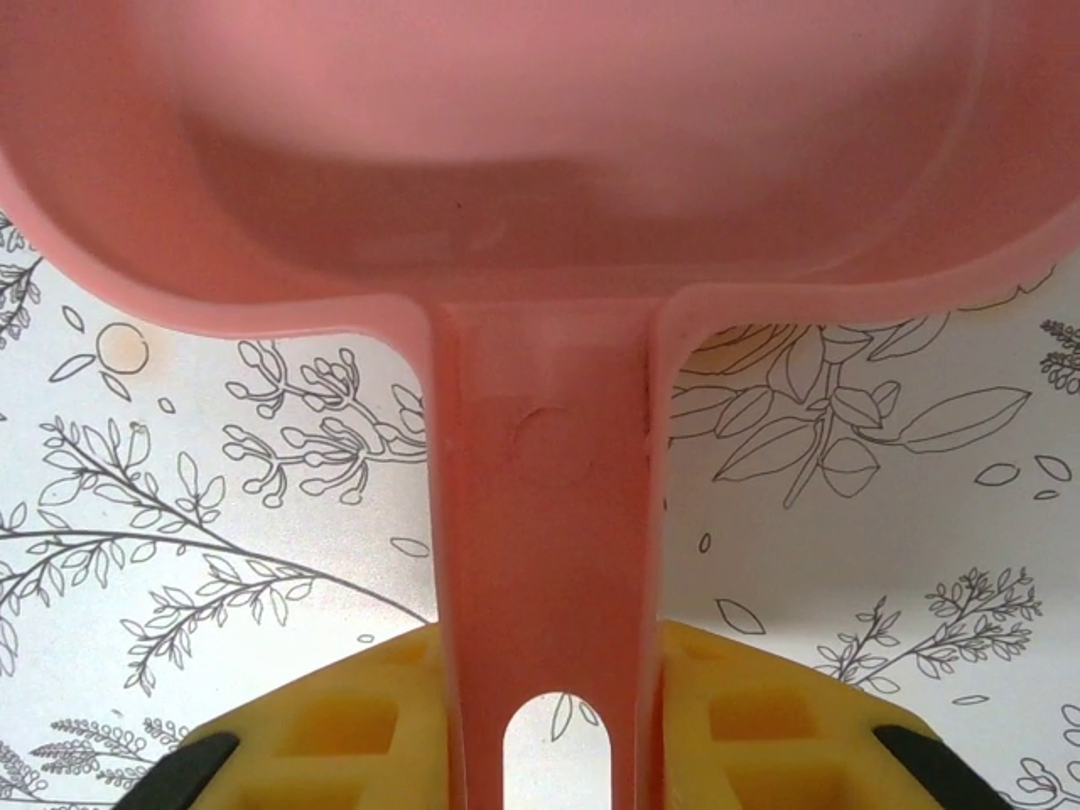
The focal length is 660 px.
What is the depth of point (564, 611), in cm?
7.4
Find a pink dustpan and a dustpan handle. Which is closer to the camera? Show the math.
Pink dustpan: at (534, 194), depth ≈ 10.0 cm
Dustpan handle: at (545, 421), depth ≈ 7.2 cm
Depths: 7.2 < 10.0
Closer: dustpan handle
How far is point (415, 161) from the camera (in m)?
0.100
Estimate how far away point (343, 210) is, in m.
0.102
